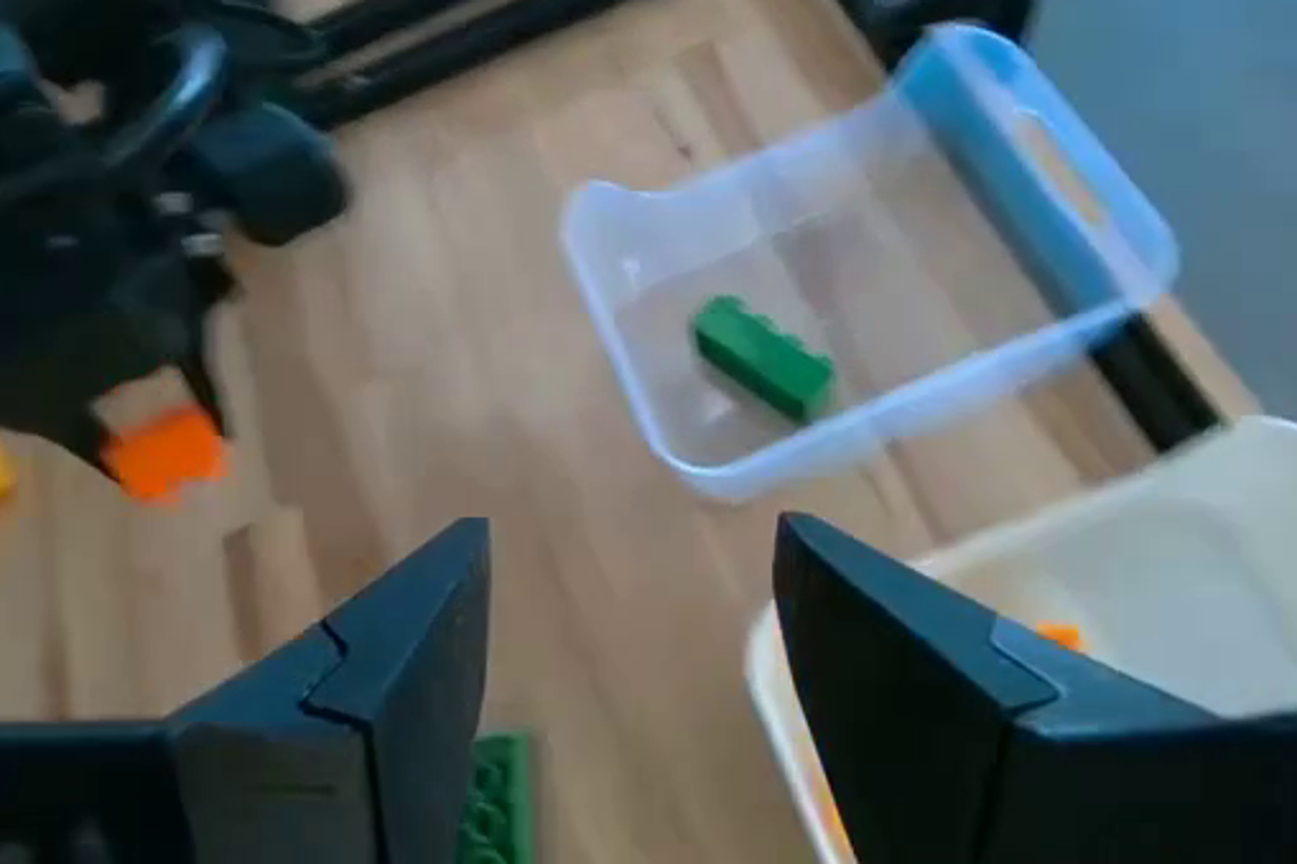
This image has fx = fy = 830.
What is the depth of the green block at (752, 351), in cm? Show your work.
True size ~ 6.6 cm
Endpoints: (699, 314), (827, 402)
Apparent size = sqrt((827 - 699)**2 + (402 - 314)**2) = 155 px
Depth = focal length * true size / apparent size = 830 * 6.6 / 155 = 35.3 cm
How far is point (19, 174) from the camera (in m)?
0.200
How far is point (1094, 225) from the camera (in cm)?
31.7
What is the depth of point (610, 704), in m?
0.347
